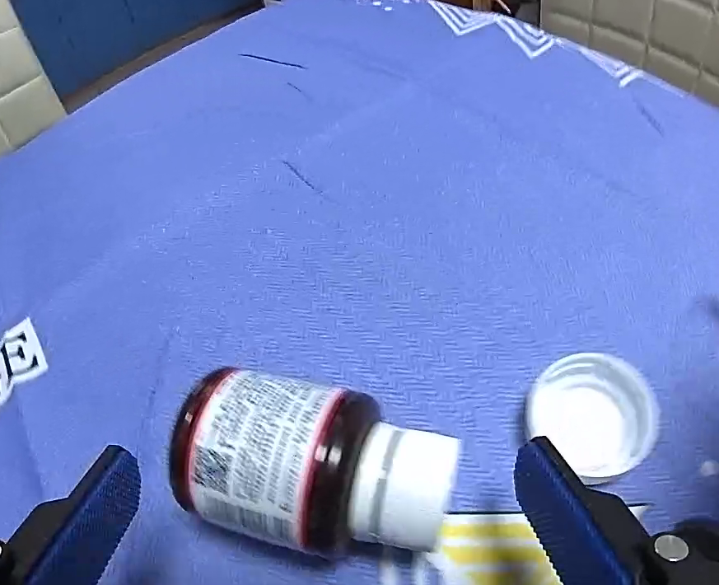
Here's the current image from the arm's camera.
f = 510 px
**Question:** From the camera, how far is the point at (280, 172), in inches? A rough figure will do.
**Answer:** 10in

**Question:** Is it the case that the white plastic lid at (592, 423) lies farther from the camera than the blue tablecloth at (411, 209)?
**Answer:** nope

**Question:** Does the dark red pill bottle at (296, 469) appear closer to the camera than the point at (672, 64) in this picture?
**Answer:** yep

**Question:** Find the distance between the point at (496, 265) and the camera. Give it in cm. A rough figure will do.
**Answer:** 19cm

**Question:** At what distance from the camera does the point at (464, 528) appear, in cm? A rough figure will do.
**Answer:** 13cm

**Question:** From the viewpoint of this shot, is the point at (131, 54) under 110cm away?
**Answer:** nope

